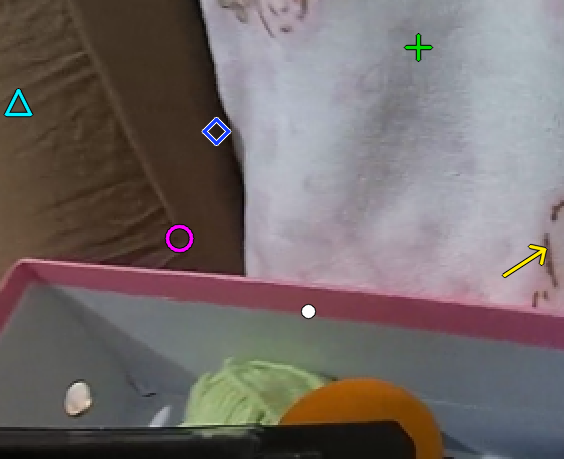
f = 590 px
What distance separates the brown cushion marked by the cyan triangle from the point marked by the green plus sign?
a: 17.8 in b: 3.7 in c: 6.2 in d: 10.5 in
c: 6.2 in
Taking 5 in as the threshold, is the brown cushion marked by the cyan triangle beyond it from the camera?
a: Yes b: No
a: Yes
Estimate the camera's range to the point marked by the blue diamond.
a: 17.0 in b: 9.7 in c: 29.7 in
b: 9.7 in
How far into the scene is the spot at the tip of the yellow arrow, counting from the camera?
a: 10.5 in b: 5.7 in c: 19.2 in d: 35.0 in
b: 5.7 in
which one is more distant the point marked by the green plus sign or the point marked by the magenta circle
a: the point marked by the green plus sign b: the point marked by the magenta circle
b: the point marked by the magenta circle
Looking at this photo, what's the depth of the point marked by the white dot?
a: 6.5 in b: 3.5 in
a: 6.5 in
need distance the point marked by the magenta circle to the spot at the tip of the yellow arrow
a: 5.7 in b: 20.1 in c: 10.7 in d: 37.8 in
a: 5.7 in
